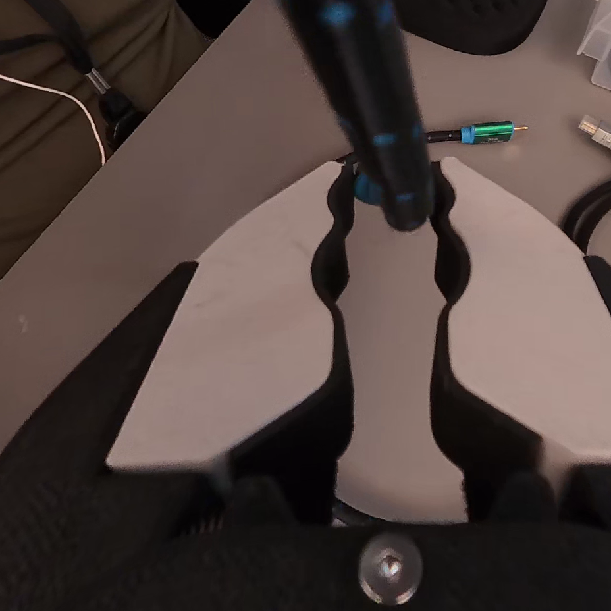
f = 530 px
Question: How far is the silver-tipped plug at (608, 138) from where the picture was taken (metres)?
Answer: Approx. 0.296 meters.

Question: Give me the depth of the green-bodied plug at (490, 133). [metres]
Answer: Approx. 0.303 meters.

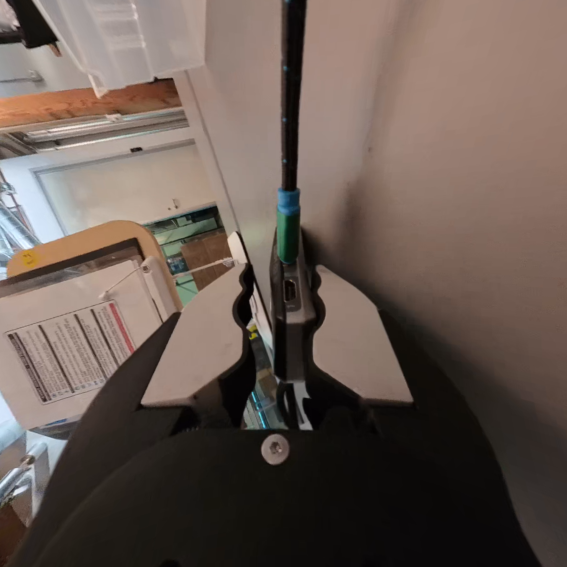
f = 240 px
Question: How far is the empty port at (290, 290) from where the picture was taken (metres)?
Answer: Approx. 0.109 meters.

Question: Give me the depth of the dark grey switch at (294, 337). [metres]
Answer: Approx. 0.101 meters.

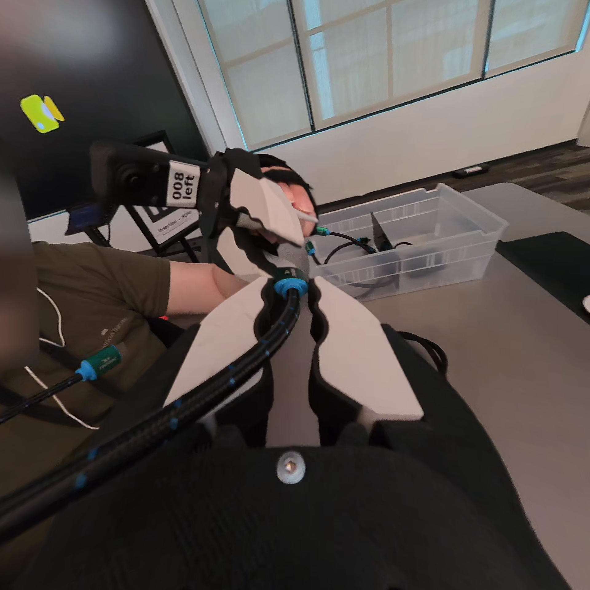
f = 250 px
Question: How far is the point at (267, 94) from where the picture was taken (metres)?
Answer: Approx. 2.328 meters.

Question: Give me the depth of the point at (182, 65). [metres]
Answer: Approx. 2.055 meters.

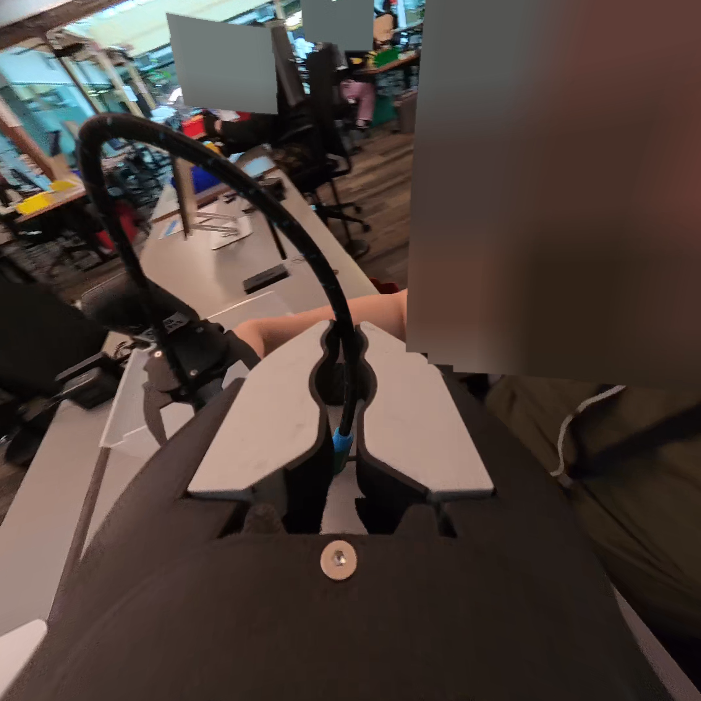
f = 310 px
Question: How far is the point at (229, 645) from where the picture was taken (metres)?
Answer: Approx. 0.041 meters.

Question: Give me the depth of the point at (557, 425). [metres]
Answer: Approx. 0.334 meters.

